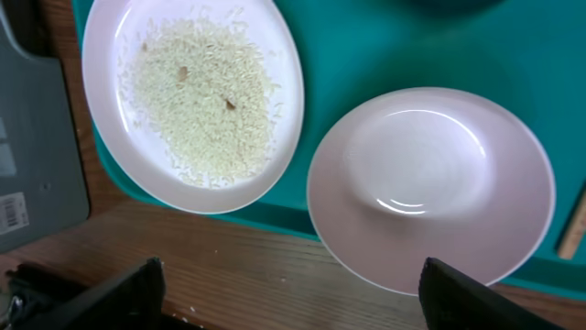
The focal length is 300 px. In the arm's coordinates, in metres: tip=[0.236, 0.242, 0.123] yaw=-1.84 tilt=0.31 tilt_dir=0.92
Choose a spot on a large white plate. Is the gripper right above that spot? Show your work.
Large white plate: at (119, 17)
Spot straight below the gripper: (337, 171)
Error right in the picture ≈ -0.169 m
Error up in the picture ≈ 0.099 m
Picture right, in the arm's axes = (cos(yaw), sin(yaw)) = (cos(-1.84), sin(-1.84)) = (-0.266, -0.964)
Picture up, in the arm's axes = (-sin(yaw), cos(yaw)) = (0.964, -0.266)
Move = error right * picture right + error up * picture up = -0.169 * (-0.266, -0.964) + 0.099 * (0.964, -0.266) = (0.140, 0.137) m
New position = tip + move = (0.236, 0.242) + (0.140, 0.137) = (0.376, 0.379) m
Length of the move = sqrt(0.140^2 + 0.137^2) = 0.196 m
Lined up (within 0.02 m)? 0.196 >= 0.02, so no
